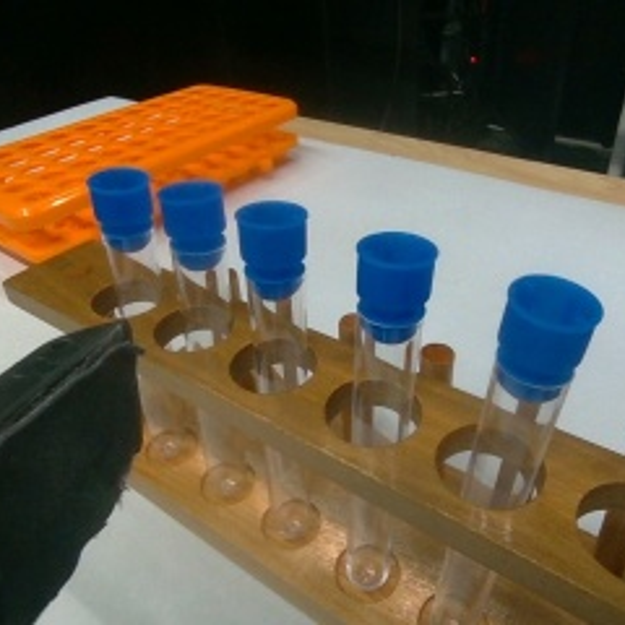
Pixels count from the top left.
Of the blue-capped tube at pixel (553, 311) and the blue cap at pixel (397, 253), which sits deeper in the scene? blue cap
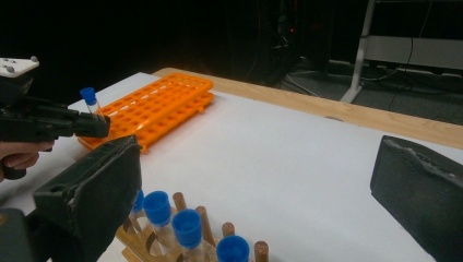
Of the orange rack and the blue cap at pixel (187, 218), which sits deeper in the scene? orange rack
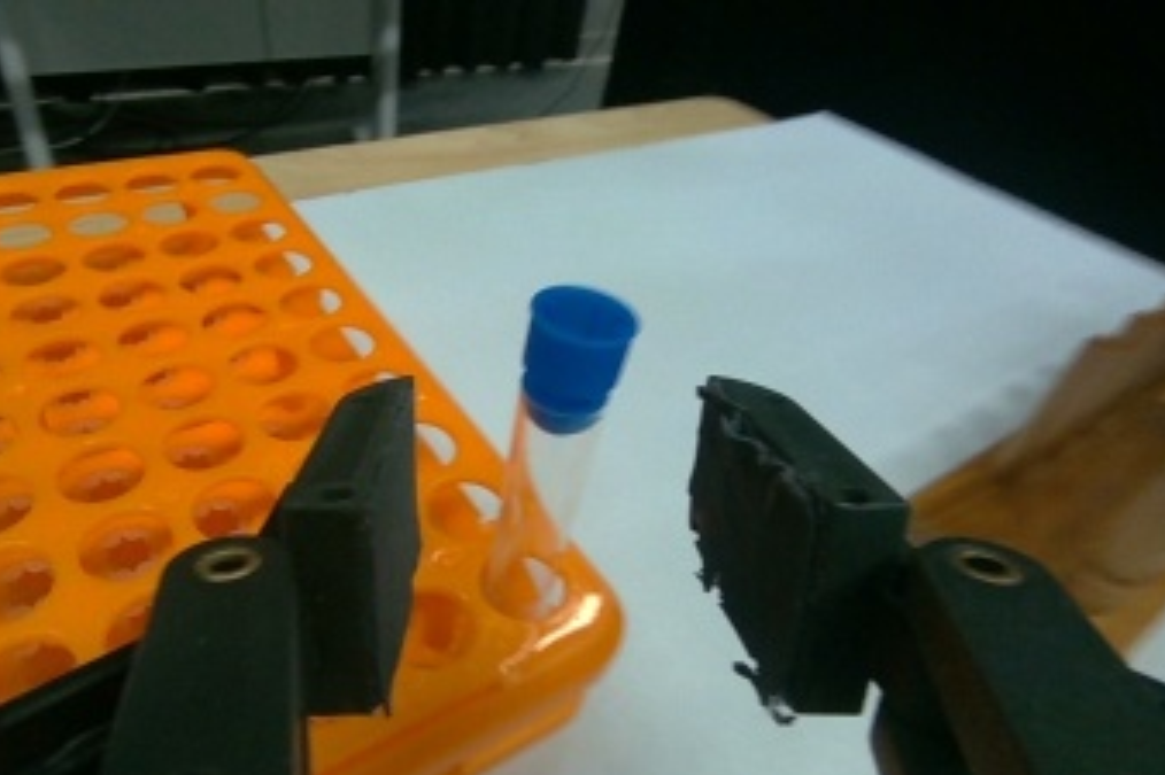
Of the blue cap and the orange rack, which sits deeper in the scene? orange rack
